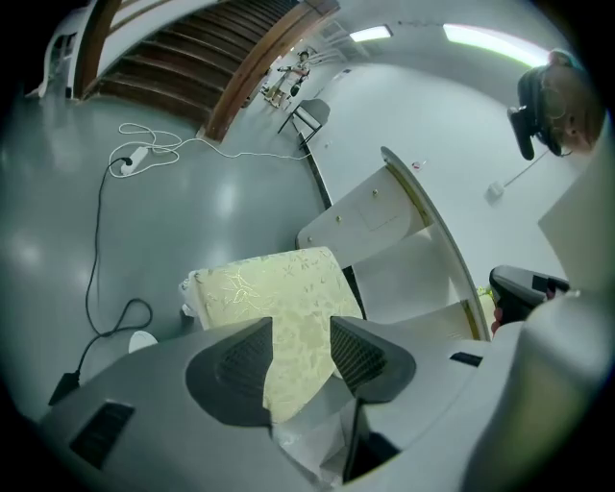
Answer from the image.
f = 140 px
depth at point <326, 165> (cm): 181.2
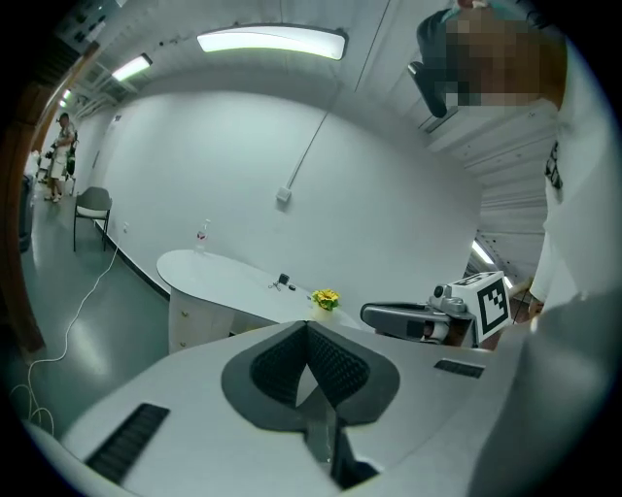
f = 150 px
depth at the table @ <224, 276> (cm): 73.5
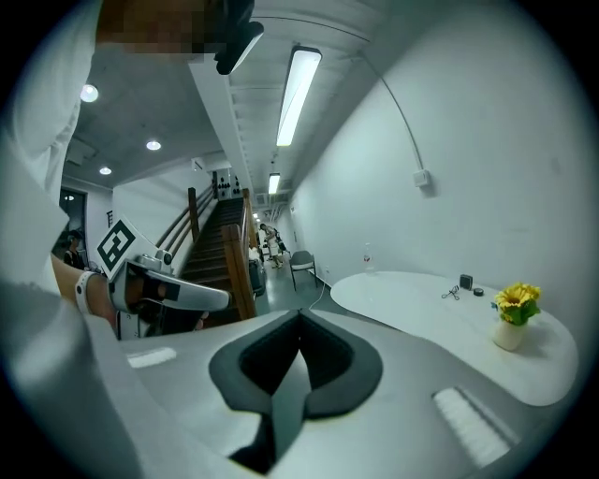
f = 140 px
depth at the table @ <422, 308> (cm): 43.9
